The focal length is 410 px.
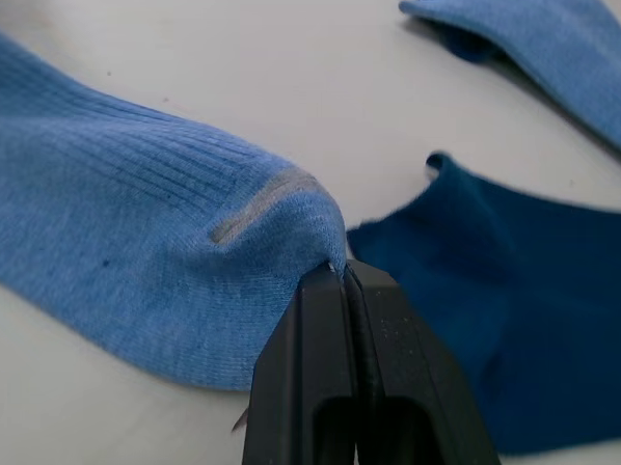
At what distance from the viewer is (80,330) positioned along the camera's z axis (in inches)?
4.22

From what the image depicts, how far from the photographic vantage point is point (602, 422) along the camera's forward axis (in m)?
0.108

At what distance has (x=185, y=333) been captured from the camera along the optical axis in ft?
0.350

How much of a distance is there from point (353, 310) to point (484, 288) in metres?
0.065

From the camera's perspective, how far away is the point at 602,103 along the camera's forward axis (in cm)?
18.3

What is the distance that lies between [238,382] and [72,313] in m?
0.050

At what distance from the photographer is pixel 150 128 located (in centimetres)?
13.5

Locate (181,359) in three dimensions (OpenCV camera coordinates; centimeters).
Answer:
(-3.3, 3.3, 10.3)

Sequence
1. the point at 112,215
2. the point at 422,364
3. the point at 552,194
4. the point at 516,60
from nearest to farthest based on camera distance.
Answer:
the point at 422,364
the point at 112,215
the point at 552,194
the point at 516,60

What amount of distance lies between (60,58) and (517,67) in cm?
21.1

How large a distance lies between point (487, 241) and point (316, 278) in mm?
73

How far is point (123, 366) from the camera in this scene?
0.338ft

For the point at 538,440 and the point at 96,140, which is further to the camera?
the point at 96,140

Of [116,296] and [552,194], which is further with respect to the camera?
[552,194]

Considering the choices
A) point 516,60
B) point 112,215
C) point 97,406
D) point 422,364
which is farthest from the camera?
point 516,60

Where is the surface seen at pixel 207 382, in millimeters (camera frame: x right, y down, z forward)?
(-26, 38, 101)

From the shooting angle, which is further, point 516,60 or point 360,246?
point 516,60

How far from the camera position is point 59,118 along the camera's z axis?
0.140m

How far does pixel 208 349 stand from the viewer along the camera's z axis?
104 millimetres

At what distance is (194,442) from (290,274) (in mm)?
46

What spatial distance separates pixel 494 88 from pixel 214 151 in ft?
0.458

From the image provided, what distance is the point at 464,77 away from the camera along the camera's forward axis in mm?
192

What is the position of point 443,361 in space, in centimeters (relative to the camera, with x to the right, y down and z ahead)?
(2.1, 2.0, 6.3)
